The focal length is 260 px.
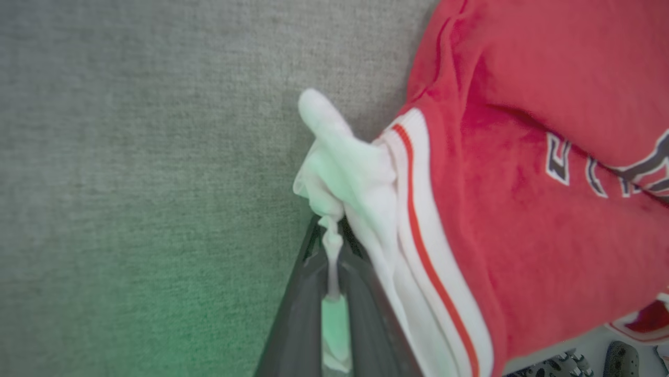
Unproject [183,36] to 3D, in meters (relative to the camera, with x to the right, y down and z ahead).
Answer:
(-0.045, -0.043, 0.076)

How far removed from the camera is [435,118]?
83 mm

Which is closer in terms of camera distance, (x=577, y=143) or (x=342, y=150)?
(x=342, y=150)

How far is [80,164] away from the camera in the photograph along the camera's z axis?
69 millimetres

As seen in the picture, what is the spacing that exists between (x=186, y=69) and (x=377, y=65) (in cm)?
6.2

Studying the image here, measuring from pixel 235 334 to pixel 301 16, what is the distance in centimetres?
10.8

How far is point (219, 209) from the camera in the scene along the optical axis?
7.9 cm

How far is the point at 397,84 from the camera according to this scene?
0.302 feet

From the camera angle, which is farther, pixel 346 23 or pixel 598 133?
pixel 598 133

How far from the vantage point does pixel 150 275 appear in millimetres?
76

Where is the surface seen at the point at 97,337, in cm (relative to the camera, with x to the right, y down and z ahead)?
(-7.2, 4.9, 7.4)

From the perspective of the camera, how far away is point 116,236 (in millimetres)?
72

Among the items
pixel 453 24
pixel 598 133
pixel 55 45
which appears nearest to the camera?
pixel 55 45

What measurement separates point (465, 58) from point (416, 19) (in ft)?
0.077

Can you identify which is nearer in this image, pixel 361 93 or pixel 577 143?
pixel 361 93

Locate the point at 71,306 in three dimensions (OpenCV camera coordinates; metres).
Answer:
(-0.077, 0.038, 0.071)

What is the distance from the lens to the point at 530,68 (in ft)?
0.327

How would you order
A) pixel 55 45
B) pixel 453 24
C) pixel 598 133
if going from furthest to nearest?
1. pixel 598 133
2. pixel 453 24
3. pixel 55 45

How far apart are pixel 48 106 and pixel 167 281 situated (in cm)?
6.0

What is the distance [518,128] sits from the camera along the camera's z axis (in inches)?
4.31

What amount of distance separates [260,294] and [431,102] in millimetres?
84

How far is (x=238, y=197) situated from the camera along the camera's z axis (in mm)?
80

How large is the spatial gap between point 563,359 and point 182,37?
671mm
